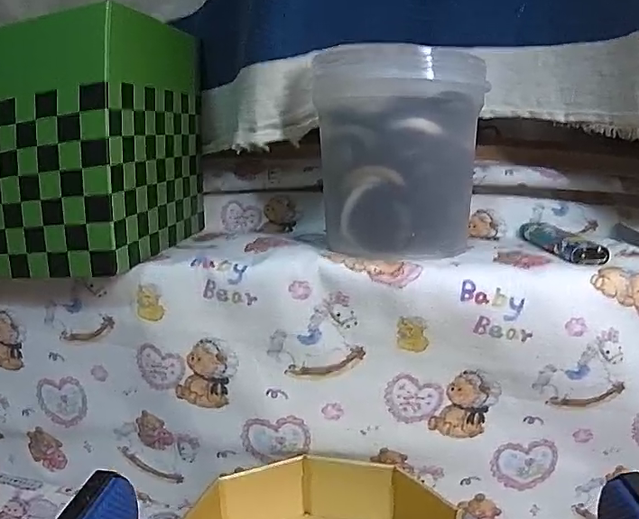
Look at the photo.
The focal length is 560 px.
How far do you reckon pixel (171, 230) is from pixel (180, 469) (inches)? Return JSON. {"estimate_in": 5.4}
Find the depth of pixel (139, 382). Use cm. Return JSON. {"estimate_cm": 28.3}
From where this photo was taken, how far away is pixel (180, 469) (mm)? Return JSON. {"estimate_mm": 290}
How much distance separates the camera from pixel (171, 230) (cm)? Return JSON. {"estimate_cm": 31.9}
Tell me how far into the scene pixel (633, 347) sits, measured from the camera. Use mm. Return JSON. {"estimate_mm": 235}
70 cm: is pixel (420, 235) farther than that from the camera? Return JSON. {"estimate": false}
